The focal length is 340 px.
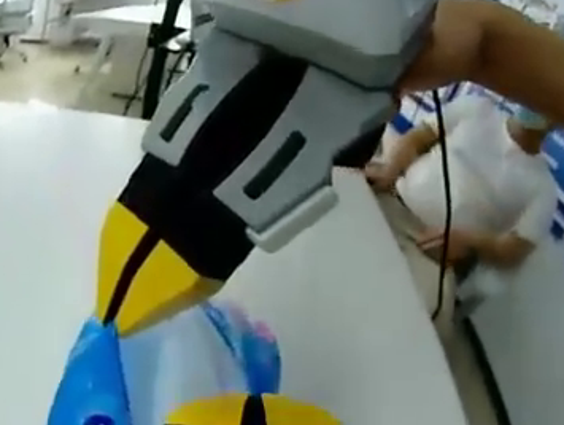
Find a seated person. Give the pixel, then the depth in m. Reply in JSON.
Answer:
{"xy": [479, 185], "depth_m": 0.814}

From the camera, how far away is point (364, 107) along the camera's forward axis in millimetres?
104

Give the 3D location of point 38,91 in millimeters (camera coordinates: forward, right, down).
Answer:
(2113, -1975, -1057)

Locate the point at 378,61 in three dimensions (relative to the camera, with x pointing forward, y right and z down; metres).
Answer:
(0.090, 0.029, -0.045)

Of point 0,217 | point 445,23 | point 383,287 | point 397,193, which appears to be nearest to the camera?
point 445,23

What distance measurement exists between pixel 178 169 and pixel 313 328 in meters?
0.189

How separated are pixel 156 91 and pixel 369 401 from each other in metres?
0.728

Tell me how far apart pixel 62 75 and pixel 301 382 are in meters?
3.387

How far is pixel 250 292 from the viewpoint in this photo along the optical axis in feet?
0.867

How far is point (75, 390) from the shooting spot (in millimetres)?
98

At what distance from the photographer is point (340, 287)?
30.6 cm

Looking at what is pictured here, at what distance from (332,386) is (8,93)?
10.224 feet

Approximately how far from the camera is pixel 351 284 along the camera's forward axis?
0.315m

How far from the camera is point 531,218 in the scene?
2.407ft

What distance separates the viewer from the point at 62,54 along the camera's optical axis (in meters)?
2.947

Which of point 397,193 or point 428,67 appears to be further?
point 397,193

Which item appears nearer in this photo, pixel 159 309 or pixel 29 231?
pixel 159 309

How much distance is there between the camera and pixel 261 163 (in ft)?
0.348
